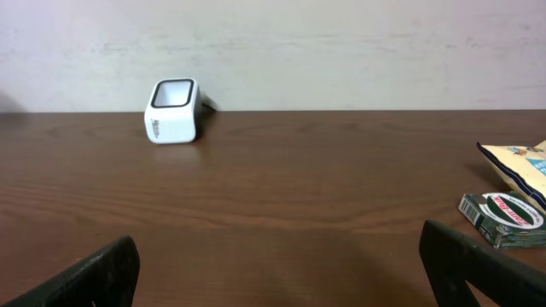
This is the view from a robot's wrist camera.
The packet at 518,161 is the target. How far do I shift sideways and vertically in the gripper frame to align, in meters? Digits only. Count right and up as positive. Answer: 0.30, -0.08
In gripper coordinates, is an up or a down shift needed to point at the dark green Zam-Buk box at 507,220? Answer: down
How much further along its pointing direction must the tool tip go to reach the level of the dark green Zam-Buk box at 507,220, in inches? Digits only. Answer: 6
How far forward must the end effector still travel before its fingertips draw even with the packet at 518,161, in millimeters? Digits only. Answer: 230
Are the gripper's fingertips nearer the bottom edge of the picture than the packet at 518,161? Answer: yes
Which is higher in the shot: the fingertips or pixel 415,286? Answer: the fingertips
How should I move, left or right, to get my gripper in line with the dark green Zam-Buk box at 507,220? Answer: right
